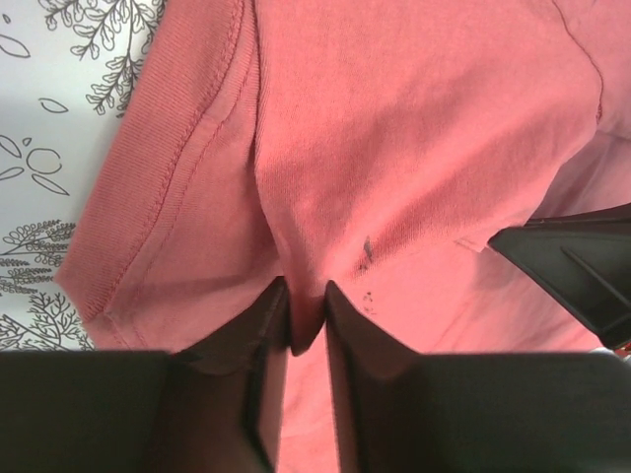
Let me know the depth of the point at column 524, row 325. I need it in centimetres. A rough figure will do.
33 cm, roughly.
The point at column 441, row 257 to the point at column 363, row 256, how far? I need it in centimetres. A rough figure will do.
Roughly 8 cm in a straight line.
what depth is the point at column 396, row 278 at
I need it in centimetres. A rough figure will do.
Approximately 21 cm.
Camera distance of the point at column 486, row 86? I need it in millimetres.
That's 167 mm.
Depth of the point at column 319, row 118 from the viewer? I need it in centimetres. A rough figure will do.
The point at column 319, row 118 sits about 14 cm away.
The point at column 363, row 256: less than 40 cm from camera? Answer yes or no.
yes
